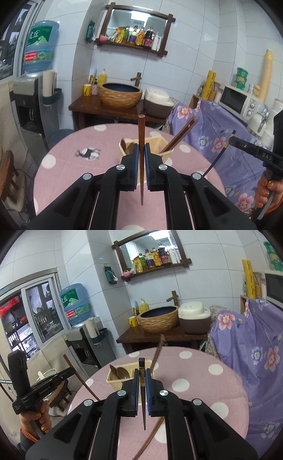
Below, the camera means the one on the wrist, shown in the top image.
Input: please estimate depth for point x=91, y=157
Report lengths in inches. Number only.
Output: 14.6
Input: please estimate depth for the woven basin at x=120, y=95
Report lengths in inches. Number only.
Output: 29.2
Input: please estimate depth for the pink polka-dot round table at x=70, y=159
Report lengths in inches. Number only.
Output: 12.8
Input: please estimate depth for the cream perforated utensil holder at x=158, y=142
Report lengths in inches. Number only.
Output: 13.1
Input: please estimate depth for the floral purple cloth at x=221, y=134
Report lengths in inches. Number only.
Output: 28.9
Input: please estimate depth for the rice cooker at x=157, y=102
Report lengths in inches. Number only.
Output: 29.2
